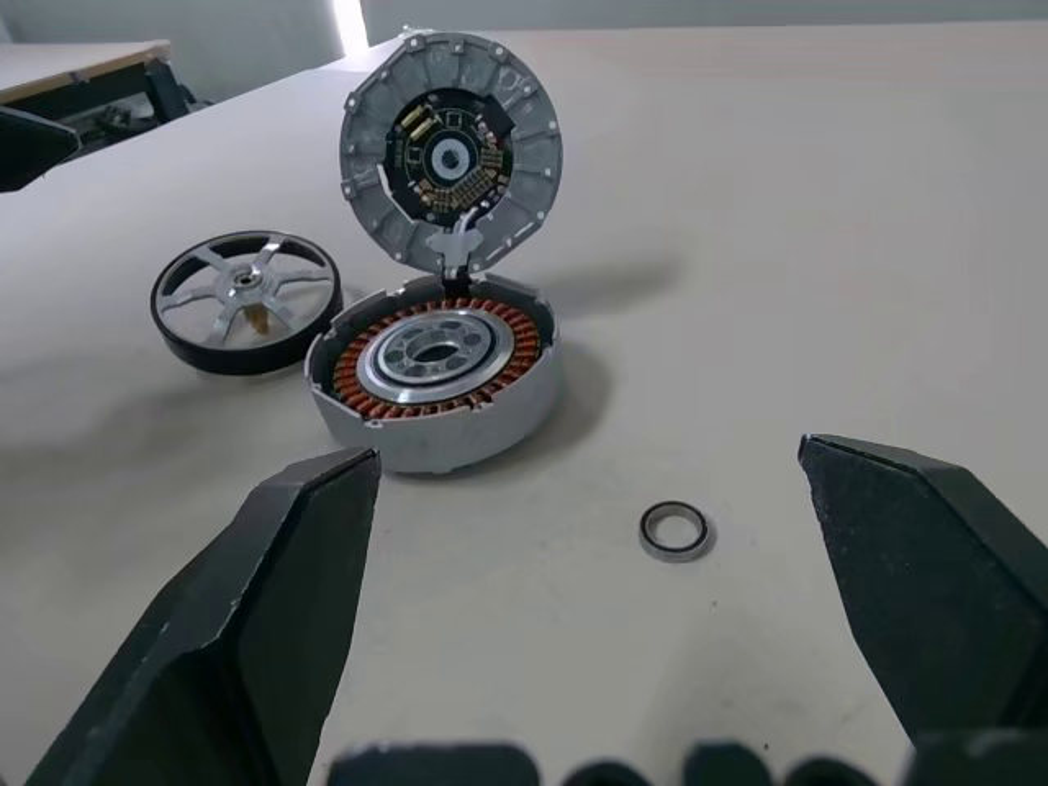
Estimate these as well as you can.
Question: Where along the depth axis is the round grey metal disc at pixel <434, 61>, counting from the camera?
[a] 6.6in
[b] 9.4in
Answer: b

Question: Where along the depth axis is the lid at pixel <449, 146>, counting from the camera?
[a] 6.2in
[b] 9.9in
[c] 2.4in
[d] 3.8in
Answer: b

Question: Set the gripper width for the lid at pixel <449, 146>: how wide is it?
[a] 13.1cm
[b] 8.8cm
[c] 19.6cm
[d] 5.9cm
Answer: b

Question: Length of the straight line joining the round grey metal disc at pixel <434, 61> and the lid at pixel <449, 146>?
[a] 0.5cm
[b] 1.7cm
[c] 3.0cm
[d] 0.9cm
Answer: c

